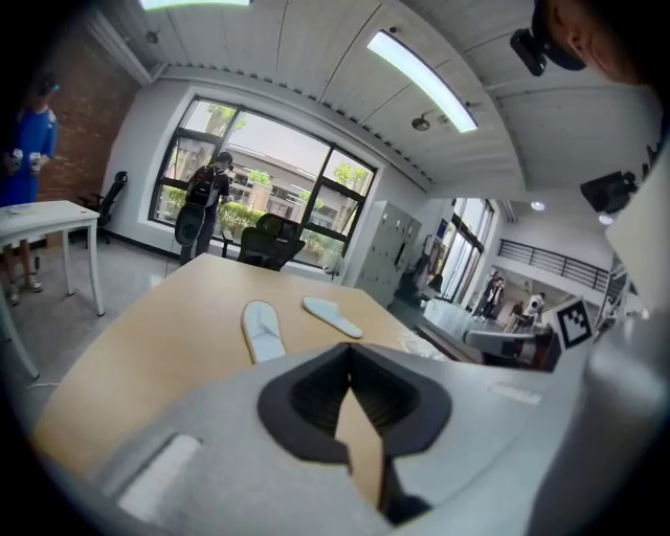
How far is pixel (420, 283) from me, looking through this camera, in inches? 120.0
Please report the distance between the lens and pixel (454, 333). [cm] 227.3
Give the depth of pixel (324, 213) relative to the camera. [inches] 104.7
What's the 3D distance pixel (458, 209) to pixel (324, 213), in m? 4.003
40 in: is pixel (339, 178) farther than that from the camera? yes
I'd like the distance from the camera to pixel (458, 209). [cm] 387.5
